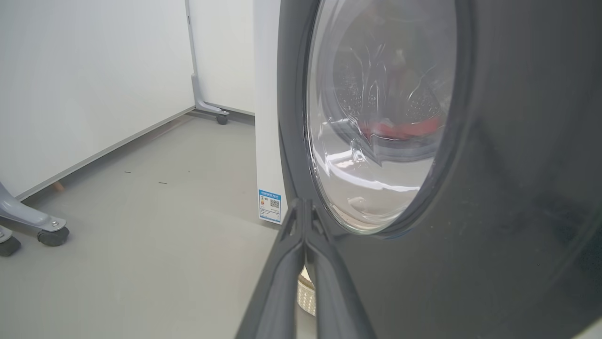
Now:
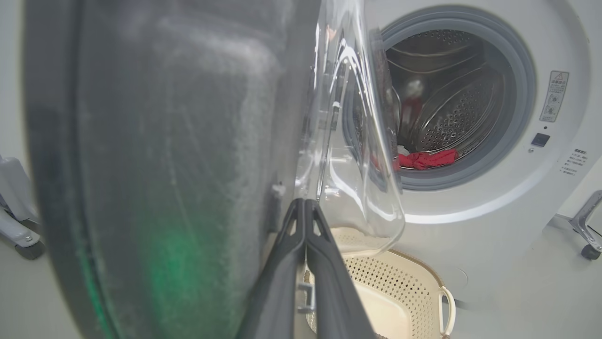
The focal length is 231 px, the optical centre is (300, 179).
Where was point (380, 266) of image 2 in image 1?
hidden
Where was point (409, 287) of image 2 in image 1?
hidden
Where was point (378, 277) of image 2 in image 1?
hidden
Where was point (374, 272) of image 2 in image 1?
hidden
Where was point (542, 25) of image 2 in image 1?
out of view
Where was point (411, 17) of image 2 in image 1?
out of view
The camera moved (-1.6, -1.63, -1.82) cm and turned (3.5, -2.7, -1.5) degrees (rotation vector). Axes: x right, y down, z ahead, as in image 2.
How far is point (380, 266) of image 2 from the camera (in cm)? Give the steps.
Same point in image 1: hidden, so can't triangulate
Estimated depth ≈ 56.1 cm
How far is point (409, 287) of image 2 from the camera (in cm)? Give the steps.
Same point in image 1: hidden, so can't triangulate
Estimated depth ≈ 51.8 cm
